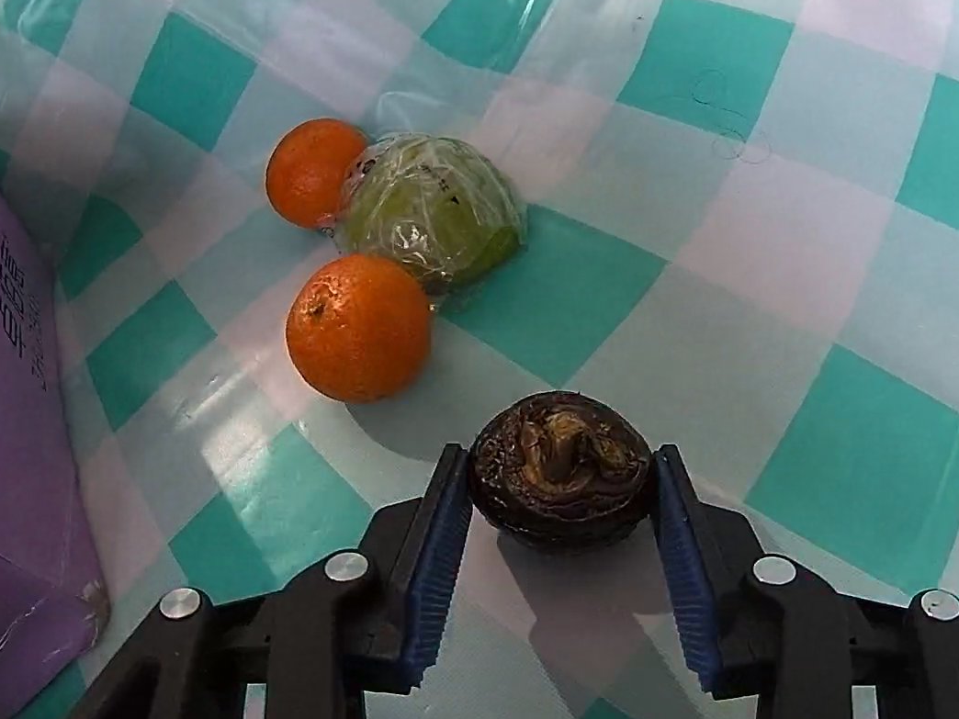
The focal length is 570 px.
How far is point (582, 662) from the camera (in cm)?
10.9
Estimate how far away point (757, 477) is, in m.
0.133
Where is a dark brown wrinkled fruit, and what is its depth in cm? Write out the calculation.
Location: (558, 469)
Endpoints: (470, 469), (647, 474)
Apparent size = √((647 - 470)² + (474 - 469)²) = 177 px
Real size ≈ 3.6 cm
Distance from the camera = focal length · real size / apparent size = 570 · 3.6 / 177 = 11.6 cm
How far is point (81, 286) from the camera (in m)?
0.216
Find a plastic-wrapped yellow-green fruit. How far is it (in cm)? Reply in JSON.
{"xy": [430, 204], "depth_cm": 16.5}
